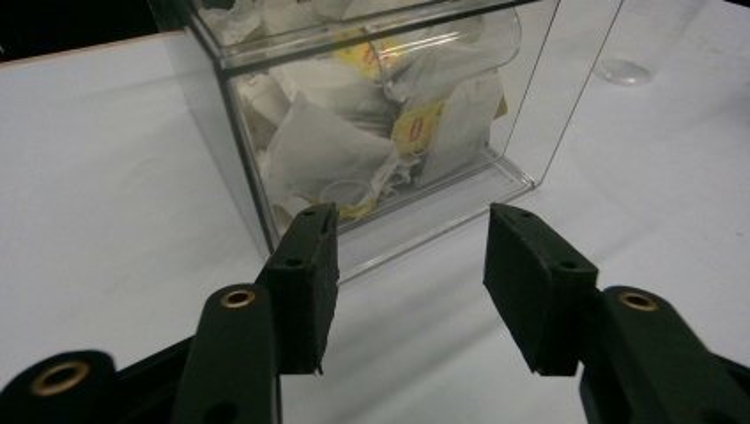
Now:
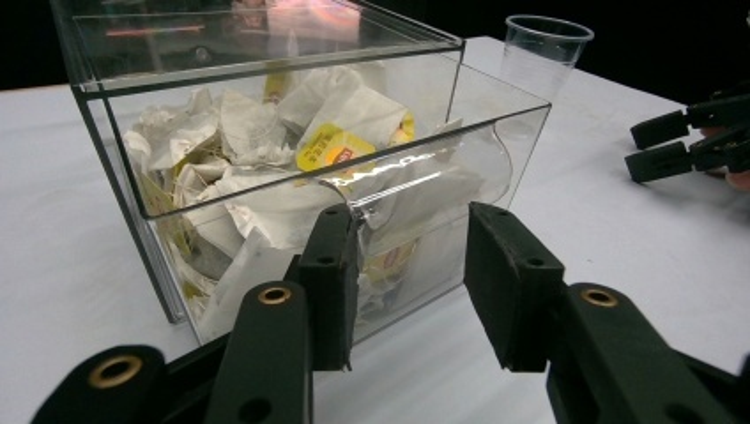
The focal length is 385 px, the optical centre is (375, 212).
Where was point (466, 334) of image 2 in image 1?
hidden
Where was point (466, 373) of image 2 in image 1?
hidden
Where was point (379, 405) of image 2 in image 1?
[522, 399]
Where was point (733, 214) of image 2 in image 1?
out of view
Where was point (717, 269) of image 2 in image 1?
out of view
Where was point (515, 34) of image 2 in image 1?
out of view
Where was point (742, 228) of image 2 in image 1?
out of view
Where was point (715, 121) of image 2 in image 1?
out of view
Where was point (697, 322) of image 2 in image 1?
out of view
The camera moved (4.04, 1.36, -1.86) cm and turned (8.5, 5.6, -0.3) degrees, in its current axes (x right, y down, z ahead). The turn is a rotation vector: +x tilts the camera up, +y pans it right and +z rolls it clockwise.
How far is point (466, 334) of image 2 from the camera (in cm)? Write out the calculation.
Same point in image 1: hidden, so can't triangulate
Depth ≈ 18.8 cm
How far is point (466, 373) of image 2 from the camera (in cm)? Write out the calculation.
Same point in image 1: hidden, so can't triangulate
Depth ≈ 17.2 cm
